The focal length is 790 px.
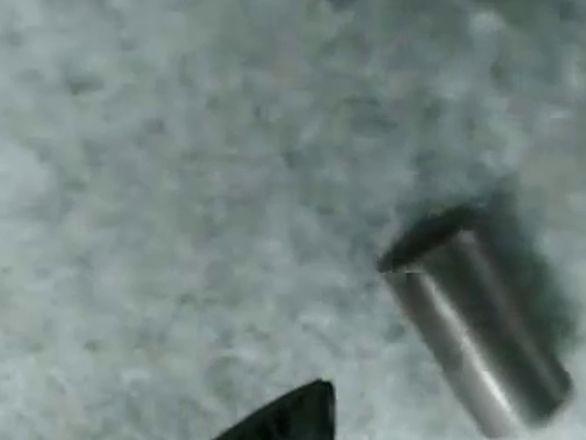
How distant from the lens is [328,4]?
0.389ft

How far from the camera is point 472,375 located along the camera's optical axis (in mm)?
126

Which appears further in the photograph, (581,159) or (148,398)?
(148,398)

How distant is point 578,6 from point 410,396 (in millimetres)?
70

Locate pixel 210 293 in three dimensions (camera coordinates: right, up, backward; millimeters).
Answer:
(-14, -12, -134)

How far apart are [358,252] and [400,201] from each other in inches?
0.44

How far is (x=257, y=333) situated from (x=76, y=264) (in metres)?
0.031

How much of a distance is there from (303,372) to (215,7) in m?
0.061

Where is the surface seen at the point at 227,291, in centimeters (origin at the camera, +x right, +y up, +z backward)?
(-1.1, -1.2, -13.4)

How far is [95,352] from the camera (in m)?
0.139

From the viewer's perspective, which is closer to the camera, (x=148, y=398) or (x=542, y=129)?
(x=542, y=129)

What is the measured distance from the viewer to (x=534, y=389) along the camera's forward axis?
0.125 meters

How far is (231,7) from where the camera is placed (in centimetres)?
12.0

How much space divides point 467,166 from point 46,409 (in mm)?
83

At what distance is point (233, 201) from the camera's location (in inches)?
5.08

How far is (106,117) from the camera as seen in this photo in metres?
0.127

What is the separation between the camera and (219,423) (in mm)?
141

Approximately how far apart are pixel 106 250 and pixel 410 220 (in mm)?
49

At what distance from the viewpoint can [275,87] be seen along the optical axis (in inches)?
4.83

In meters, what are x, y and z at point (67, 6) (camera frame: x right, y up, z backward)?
(-0.032, 0.031, -0.123)
